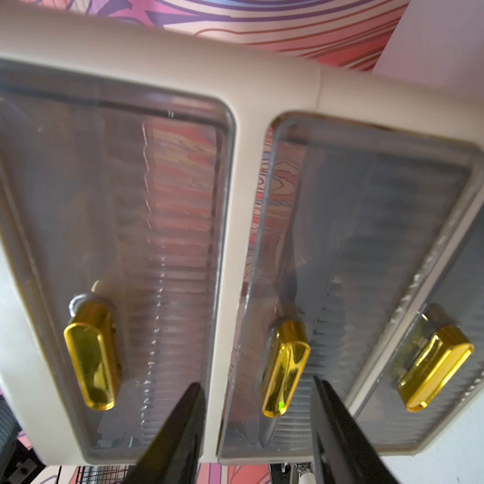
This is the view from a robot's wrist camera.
Prompt: Must the end effector translate rightward to align with the smoky translucent drawer seen at (102, 158)? Write 1 for yes and 0 for no.
Response: 0

Prompt: After a 3 centimeters push forward along its pointing axis, is the end effector still shy of the smoky translucent drawer seen at (102, 158)? Write 1 for yes and 0 for no.
Response: 0

